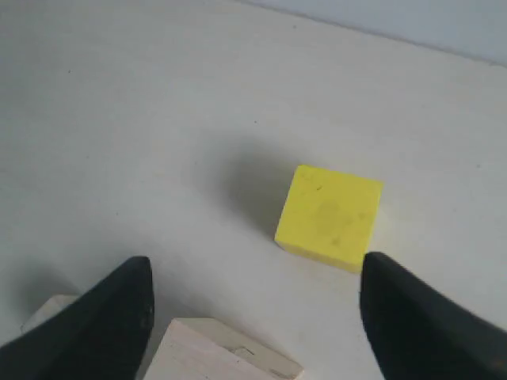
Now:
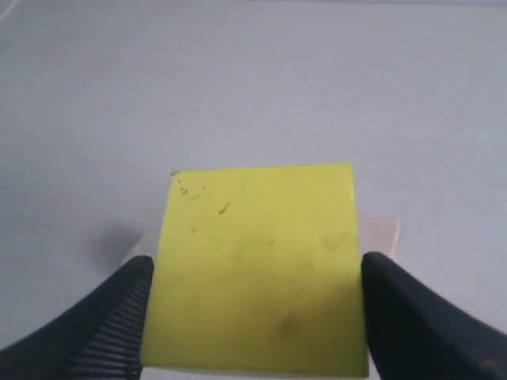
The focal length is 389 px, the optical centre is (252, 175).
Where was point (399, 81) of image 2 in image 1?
[357, 149]
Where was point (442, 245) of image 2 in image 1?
[355, 369]
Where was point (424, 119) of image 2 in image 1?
hidden
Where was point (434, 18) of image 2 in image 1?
[415, 71]
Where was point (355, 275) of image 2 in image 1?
moved
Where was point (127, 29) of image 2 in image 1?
[80, 13]
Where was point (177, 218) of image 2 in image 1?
moved
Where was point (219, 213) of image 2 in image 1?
moved
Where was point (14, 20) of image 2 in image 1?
out of view
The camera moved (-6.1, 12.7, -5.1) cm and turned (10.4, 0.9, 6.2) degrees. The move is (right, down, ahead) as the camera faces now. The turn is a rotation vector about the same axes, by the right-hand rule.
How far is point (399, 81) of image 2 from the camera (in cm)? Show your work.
Match in image 1: (357, 149)
Lens distortion: small
With the camera's turn undone = (357, 149) rotated by (-10.4, -0.9, -6.2) degrees = (351, 209)
Disparity in y = 209 - 81 = 128 px
Pixels from centre = 209 - 175 = 34 px
Depth = (focal length · move down - pixels from centre · move ahead) / disparity = (389 · 12.7 - 34 · (-5.1)) / 128 = (4940.3 - (-173.4)) / 128 = 5113.7 / 128 = 40.0 cm
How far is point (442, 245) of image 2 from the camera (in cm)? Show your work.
Match in image 1: (355, 369)
Lens distortion: small
With the camera's turn undone = (355, 369) rotated by (-10.4, -0.9, -6.2) degrees = (387, 452)
Disparity in y = 452 - 245 = 207 px
Pixels from centre = 452 - 175 = 277 px
Depth = (focal length · move down - pixels from centre · move ahead) / disparity = (389 · 12.7 - 277 · (-5.1)) / 207 = (4940.3 - (-1412.7)) / 207 = 6353 / 207 = 30.7 cm
